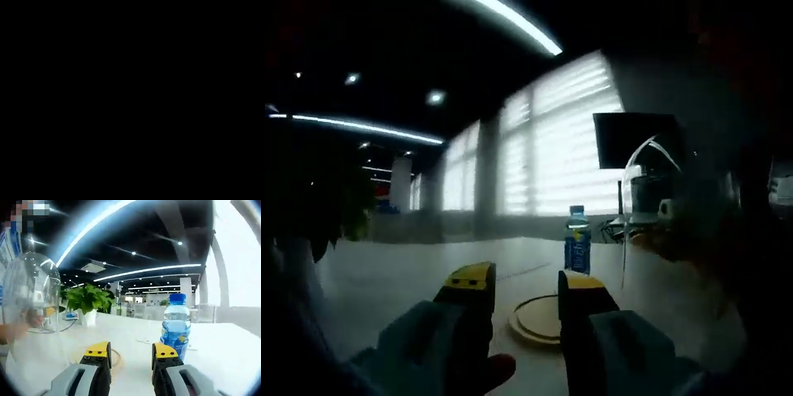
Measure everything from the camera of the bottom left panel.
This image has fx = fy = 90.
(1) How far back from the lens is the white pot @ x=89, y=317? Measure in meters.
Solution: 0.649 m.
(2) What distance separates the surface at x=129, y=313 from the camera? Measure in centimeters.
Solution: 491.7 cm.
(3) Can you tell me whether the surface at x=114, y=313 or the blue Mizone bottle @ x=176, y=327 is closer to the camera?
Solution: The blue Mizone bottle @ x=176, y=327.
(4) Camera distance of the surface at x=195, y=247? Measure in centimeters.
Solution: 233.3 cm.
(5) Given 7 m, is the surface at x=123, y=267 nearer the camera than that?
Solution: Yes.
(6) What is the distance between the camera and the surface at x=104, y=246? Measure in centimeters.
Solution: 274.8 cm.
